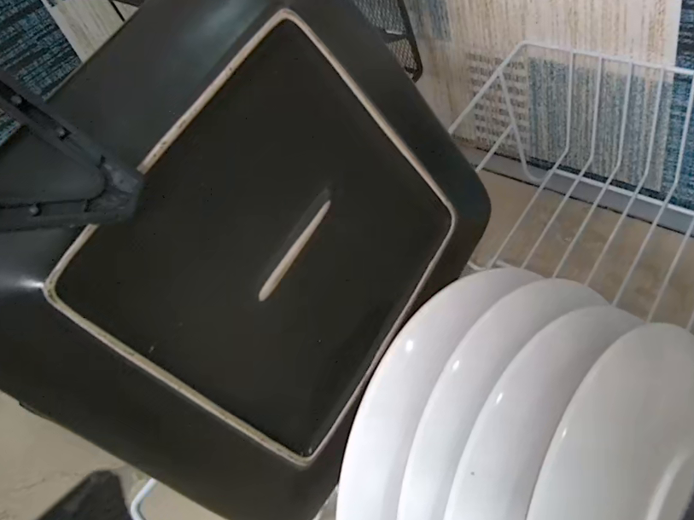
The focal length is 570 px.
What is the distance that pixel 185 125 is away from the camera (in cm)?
22.4

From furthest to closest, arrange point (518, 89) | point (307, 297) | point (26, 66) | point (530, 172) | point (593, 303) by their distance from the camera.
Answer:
point (26, 66)
point (530, 172)
point (518, 89)
point (593, 303)
point (307, 297)

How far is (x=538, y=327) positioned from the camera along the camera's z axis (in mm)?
261

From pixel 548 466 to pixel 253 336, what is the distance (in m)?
0.128

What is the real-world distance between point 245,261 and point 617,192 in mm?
397

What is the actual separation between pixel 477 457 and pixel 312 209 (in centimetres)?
11.8

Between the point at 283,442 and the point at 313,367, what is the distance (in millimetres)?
33

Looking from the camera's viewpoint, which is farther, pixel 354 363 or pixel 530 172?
pixel 530 172

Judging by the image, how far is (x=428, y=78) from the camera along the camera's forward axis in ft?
1.990

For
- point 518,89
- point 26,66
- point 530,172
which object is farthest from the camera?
point 26,66

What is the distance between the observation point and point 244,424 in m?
0.262

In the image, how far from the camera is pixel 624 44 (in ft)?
1.407

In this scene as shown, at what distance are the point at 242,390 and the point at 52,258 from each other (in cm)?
9.0

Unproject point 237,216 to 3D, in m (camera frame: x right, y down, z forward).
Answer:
(-0.043, -0.018, 0.242)

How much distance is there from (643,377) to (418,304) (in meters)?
0.109

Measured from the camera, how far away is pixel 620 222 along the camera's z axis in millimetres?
476

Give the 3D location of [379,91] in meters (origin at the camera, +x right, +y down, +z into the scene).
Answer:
(0.016, -0.075, 0.265)

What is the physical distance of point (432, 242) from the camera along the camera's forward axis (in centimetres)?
29.7

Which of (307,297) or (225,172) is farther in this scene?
(307,297)

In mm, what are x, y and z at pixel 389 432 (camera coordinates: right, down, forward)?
(20, 67, 253)

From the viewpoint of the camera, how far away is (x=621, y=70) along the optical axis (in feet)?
1.460

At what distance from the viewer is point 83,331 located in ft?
0.729

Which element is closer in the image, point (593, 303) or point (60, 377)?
point (60, 377)
